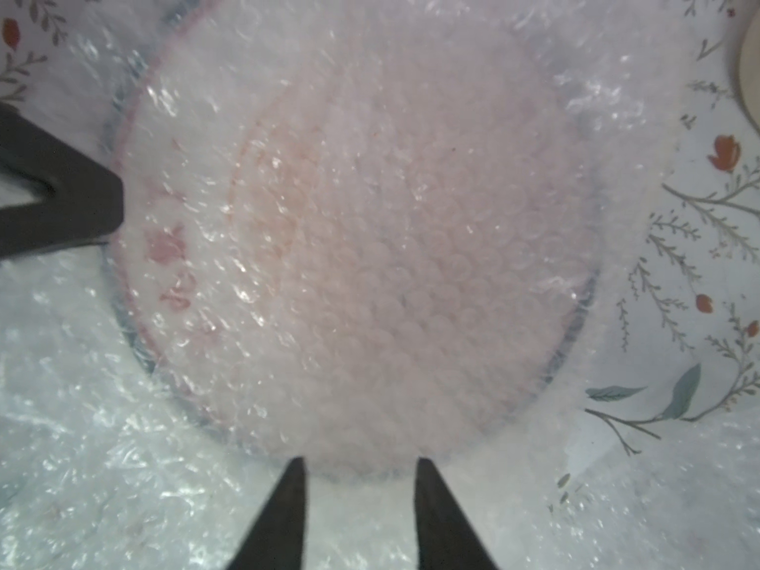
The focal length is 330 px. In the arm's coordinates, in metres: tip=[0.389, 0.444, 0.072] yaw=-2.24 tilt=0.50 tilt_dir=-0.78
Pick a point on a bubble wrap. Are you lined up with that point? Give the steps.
Bubble wrap: pixel (389, 169)
Going straight down, the gripper lands at: (356, 424)
Offset right in the image ≈ 0.011 m
Offset up in the image ≈ 0.098 m
Image right, in the arm's axes = (cos(yaw), sin(yaw)) = (cos(-2.24), sin(-2.24)) = (-0.620, -0.784)
Image up, in the arm's axes = (-sin(yaw), cos(yaw)) = (0.784, -0.620)
Move = offset right × image right + offset up × image up = 0.011 × (-0.620, -0.784) + 0.098 × (0.784, -0.620) = (0.070, -0.069) m
Target = tip + move = (0.389, 0.444) + (0.070, -0.069) = (0.459, 0.375) m
Length of the move = √(0.070² + (-0.069)²) = 0.098 m
Lined up (within 0.02 m)? 0.098 ≥ 0.02, so no
